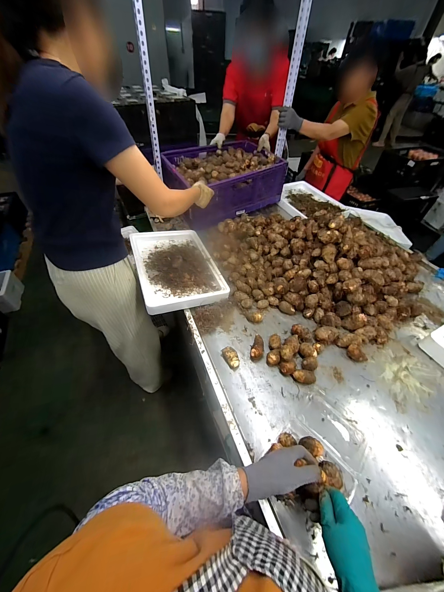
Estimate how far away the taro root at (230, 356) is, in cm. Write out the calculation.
Opposite edges: (225, 347), (238, 367)
Physical size ≈ 7.5 cm
Size in the image = sqrt((238 - 225)^2 + (367 - 347)^2) = 24 px
Focal length ≈ 220 px
Distance = focal length * physical size / size in the image = 220 * 7.5 / 24 = 68.8 cm
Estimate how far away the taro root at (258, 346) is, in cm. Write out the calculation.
Opposite edges: (260, 335), (253, 361)
Physical size ≈ 8.4 cm
Size in the image = sqrt((260 - 253)^2 + (361 - 335)^2) = 27 px
Distance = focal length * physical size / size in the image = 220 * 8.4 / 27 = 68.4 cm
